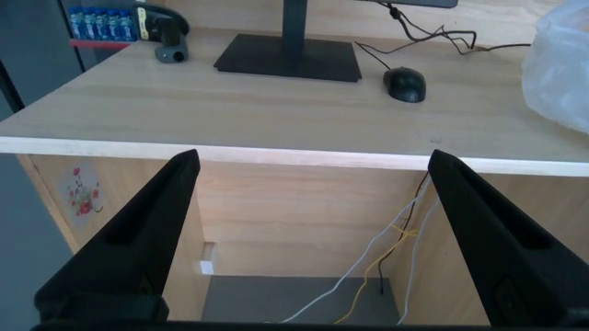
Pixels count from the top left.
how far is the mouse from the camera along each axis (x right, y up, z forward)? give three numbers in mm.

(153, 128, 412)

